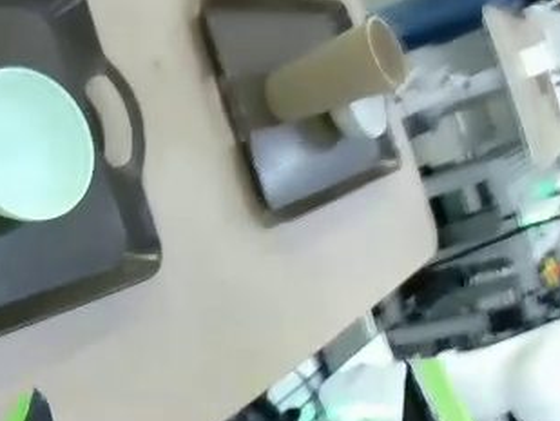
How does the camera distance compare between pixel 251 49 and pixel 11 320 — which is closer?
pixel 11 320

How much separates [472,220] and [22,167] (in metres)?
2.439

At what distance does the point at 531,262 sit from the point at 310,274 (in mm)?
1765

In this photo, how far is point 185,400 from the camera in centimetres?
58.4

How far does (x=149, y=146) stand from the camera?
0.619m

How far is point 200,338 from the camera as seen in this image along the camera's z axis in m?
0.617

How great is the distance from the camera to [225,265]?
2.199ft

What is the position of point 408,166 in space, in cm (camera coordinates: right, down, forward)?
(22.3, -7.4, 112.3)

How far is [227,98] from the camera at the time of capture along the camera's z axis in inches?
28.55

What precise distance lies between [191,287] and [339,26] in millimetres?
566

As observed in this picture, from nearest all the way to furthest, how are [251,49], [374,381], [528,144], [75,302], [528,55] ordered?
1. [75,302]
2. [251,49]
3. [374,381]
4. [528,144]
5. [528,55]

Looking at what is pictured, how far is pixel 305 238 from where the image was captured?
0.801m

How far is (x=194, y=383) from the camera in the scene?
0.597m

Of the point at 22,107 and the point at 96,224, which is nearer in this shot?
the point at 22,107

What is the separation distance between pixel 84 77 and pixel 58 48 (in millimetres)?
35

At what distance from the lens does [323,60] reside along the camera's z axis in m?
0.734

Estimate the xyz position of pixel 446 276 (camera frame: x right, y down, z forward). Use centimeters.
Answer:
(73.8, 29.6, 284.7)

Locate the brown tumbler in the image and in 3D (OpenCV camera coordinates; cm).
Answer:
(328,75), at (5.7, -15.1, 73.5)

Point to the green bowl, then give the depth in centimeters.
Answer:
(24, 144), 44.7 centimeters
